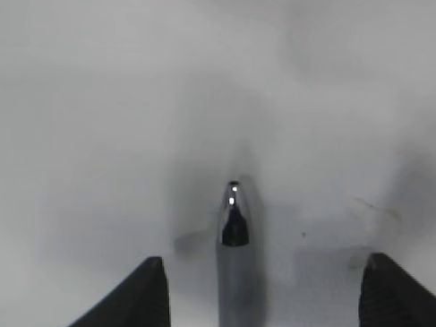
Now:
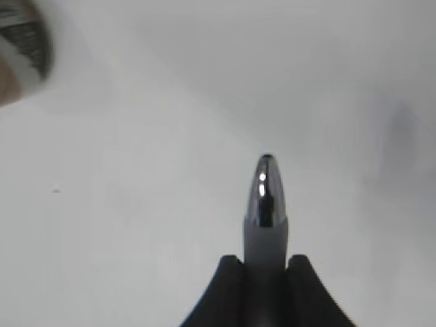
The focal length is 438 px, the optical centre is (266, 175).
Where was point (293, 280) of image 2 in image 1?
on the gripper
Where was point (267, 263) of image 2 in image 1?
moved
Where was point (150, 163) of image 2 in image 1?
out of view
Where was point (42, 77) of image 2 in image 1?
out of view
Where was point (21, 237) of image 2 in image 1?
out of view
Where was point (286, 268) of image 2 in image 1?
on the gripper
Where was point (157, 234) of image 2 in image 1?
out of view
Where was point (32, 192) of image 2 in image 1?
out of view
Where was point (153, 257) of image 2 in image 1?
out of view
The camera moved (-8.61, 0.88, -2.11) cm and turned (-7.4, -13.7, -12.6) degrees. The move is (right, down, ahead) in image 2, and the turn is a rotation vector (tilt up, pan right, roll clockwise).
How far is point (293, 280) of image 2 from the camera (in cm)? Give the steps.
Same point in image 1: it moves with the camera, so can't triangulate
Estimated depth ~ 10.0 cm
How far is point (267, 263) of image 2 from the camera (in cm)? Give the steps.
Same point in image 1: it moved, so can't triangulate
Estimated depth ~ 10.5 cm
